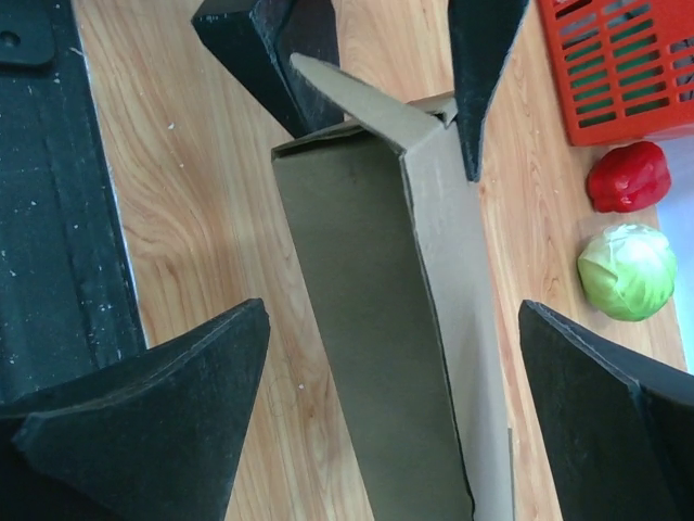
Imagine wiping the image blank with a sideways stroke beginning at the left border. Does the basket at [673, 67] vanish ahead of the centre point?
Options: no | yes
no
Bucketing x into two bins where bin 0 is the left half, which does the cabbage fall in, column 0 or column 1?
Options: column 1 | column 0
column 1
